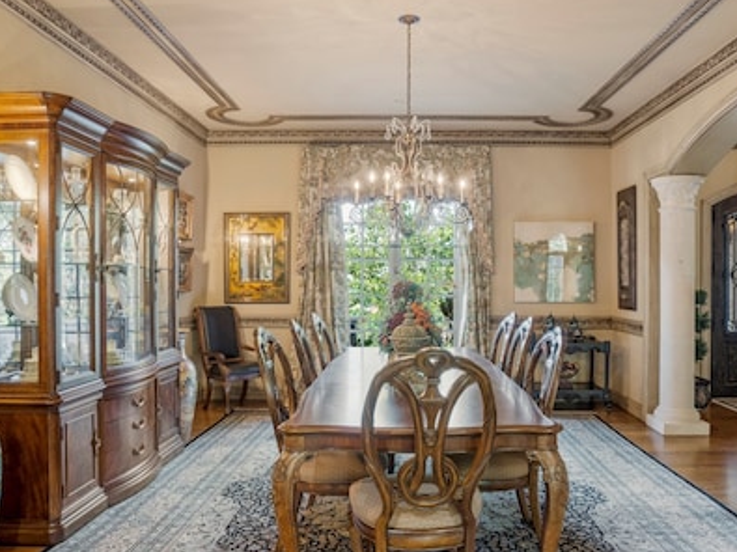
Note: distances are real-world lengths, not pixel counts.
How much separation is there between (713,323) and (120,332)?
6.27 meters

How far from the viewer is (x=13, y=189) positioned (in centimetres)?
342

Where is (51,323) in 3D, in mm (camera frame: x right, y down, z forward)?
(-1583, 239, 3339)

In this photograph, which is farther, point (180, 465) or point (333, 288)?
point (333, 288)

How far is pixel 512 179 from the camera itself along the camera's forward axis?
688cm

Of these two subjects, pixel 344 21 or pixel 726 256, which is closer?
pixel 344 21

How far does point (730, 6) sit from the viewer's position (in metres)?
3.63

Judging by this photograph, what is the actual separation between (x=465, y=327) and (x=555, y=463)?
4472mm

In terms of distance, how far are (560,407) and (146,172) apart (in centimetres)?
450

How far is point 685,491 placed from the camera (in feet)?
12.7

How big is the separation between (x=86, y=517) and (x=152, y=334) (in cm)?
131

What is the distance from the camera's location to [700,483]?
4019 millimetres

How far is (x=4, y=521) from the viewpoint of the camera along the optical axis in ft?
10.8

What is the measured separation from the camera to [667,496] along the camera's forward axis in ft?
12.4

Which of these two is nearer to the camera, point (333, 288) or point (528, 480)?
point (528, 480)

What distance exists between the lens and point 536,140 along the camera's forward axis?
22.5 ft

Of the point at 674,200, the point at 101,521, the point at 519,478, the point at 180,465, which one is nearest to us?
the point at 519,478

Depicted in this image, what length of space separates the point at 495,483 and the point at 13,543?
93.4 inches

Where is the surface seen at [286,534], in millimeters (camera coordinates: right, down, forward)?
(-310, 986, 2476)

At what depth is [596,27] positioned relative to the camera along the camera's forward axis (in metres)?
4.05

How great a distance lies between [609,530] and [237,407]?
4233 millimetres

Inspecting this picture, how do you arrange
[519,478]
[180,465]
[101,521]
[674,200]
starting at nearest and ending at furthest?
1. [519,478]
2. [101,521]
3. [180,465]
4. [674,200]

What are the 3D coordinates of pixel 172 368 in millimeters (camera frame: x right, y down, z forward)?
(-1419, 674, 4792)
